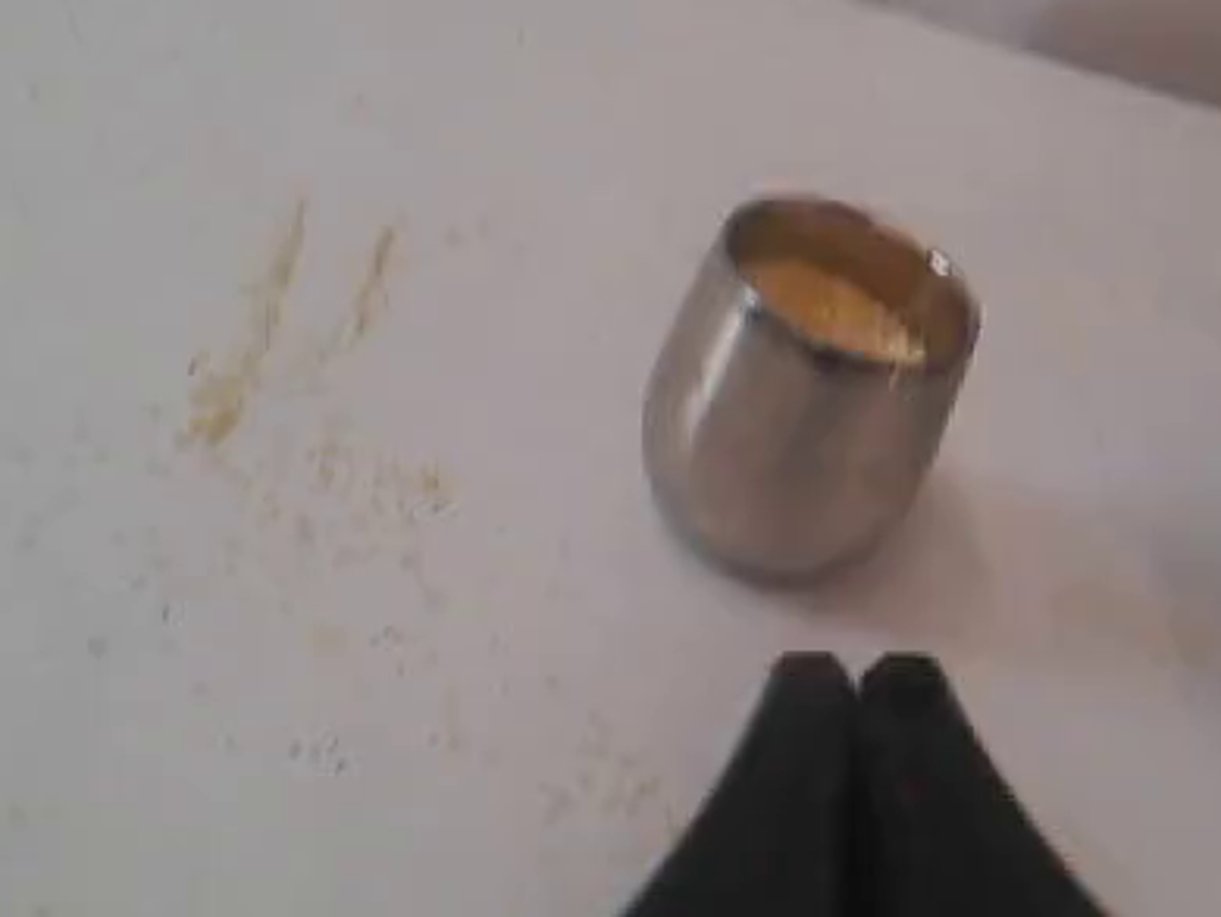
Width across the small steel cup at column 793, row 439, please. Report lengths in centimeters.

6.8

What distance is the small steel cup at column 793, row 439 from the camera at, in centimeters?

34.8

